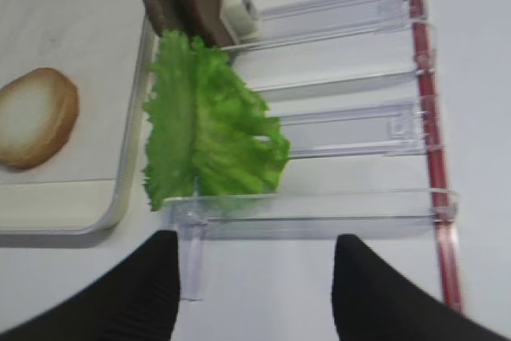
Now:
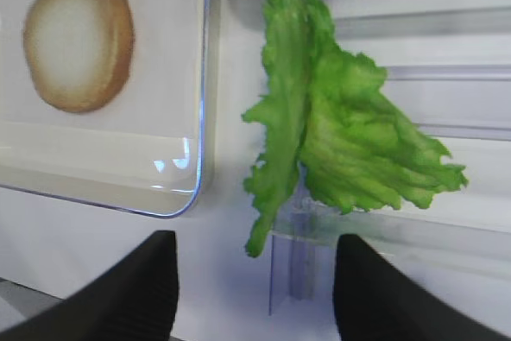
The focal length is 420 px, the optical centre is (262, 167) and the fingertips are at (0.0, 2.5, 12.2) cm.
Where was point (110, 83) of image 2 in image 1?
[53, 140]
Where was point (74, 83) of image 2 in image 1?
[21, 141]
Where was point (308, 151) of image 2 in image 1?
[197, 149]
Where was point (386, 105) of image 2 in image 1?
[232, 77]
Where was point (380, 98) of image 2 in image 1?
[229, 73]
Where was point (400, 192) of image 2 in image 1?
[260, 176]
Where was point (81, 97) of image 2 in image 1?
[25, 151]
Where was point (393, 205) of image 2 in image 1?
[257, 191]
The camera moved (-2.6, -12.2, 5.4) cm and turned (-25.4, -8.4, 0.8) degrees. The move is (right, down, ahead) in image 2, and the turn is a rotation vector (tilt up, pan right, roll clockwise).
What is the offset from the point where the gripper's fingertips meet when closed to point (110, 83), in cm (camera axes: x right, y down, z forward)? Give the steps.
Match in image 1: (53, 140)
Lens distortion: small
Without the rotation = (53, 140) rotated by (25.4, 8.4, -0.8) degrees = (102, -55)
Shift in y = -55 - 83 = -138 px
Pixels from centre = -55 - 167 = -222 px
Depth = (focal length × move down - pixels from centre × move ahead) / shift = (420 × (-12.2) - (-222) × 5.4) / (-138) = (-5124 - (-1198.8)) / (-138) = -3925.2 / (-138) = 28.4 cm
Right of the camera = (x - centre x) × depth / focal length = (110 - 262) × 28.4 / 420 = -10.3 cm
Down from the camera = (y - centre y) × depth / focal length = (83 - 167) × 28.4 / 420 = -5.7 cm
From the fingertips = (right, down, depth) - fingertips = (-10.3, -5.7, 28.4) - (0.0, 2.5, 12.2) = (-10.3, -8.2, 16.2) cm
Between the fingers? no
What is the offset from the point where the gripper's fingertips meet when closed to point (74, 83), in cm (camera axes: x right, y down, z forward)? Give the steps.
Match in image 1: (21, 141)
Lens distortion: small
Without the rotation = (21, 141) rotated by (25.4, 8.4, -0.8) degrees = (71, -52)
Shift in y = -52 - 83 = -135 px
Pixels from centre = -52 - 167 = -219 px
Depth = (focal length × move down - pixels from centre × move ahead) / shift = (420 × (-12.2) - (-219) × 5.4) / (-135) = (-5124 - (-1182.6)) / (-135) = -3941.4 / (-135) = 29.2 cm
Right of the camera ≈ -12.9 cm
Down from the camera ≈ -5.8 cm
From the fingertips = (right, down, depth) - fingertips = (-12.9, -5.8, 29.2) - (0.0, 2.5, 12.2) = (-12.9, -8.3, 17.0) cm
Between the fingers? no
